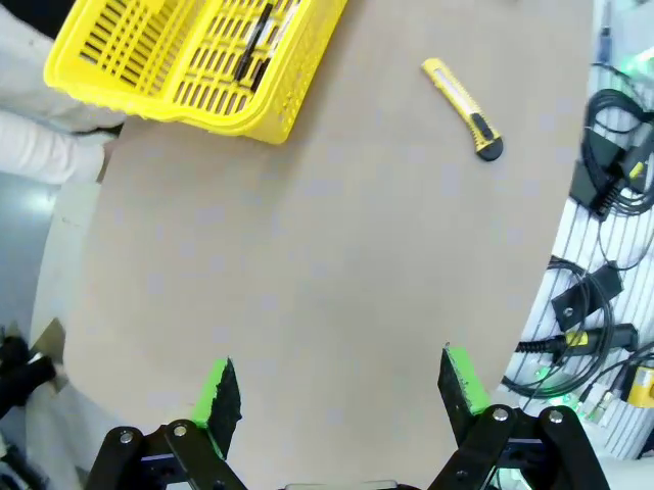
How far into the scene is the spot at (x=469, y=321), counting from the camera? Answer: 408 mm
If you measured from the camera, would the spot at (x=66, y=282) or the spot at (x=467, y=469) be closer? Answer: The spot at (x=467, y=469)
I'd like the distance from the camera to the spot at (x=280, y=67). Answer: 237 mm
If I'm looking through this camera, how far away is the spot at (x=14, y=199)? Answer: 1515 mm
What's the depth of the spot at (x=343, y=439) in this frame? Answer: 423 mm
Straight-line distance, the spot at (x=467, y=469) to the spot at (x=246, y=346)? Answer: 393 mm
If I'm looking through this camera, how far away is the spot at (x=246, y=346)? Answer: 437 mm
